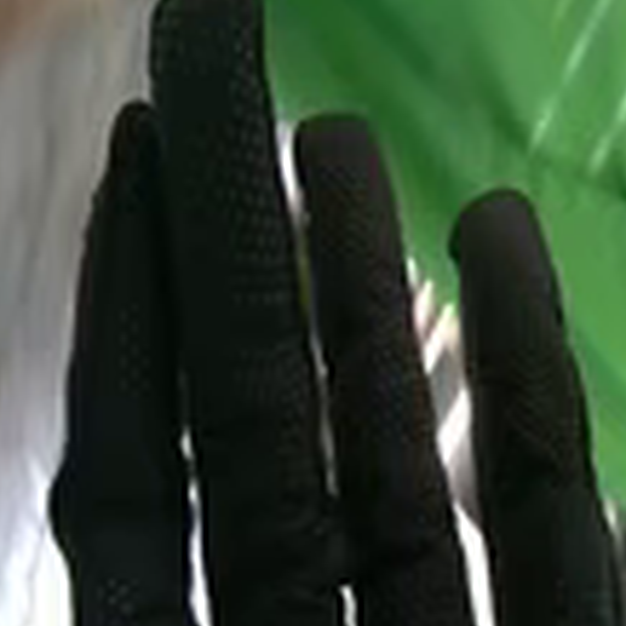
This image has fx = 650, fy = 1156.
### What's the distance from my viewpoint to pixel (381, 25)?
134.6 centimeters

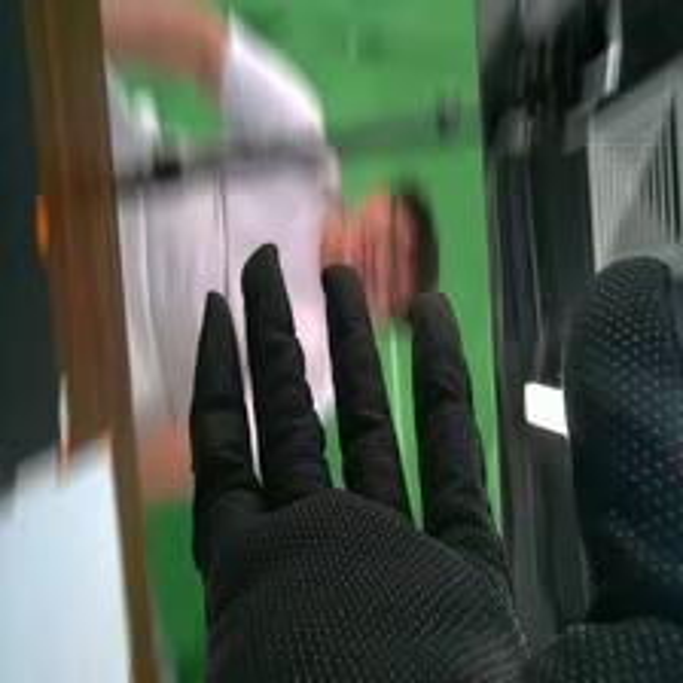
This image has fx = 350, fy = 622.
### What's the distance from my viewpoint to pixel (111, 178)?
40.7 centimeters

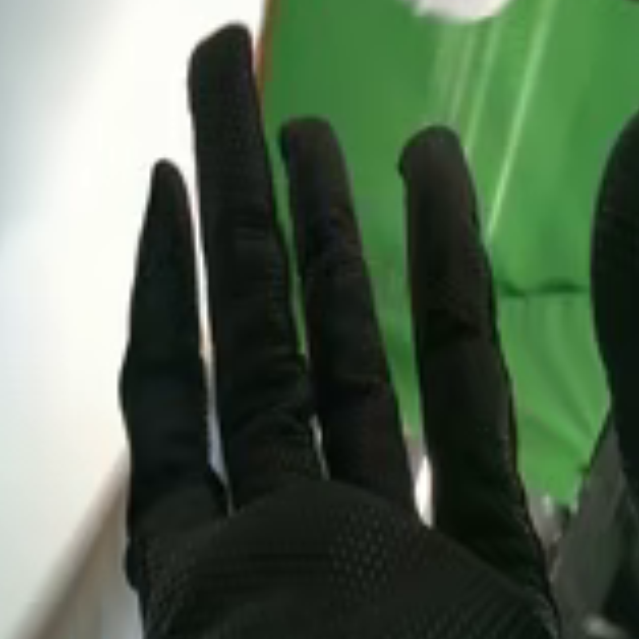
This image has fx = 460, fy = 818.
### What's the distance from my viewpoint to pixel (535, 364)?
142.2 centimeters

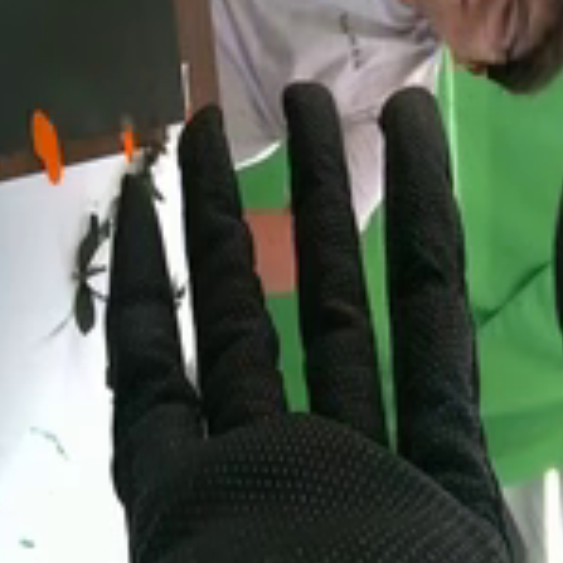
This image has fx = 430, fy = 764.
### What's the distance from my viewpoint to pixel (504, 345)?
141.3 centimeters

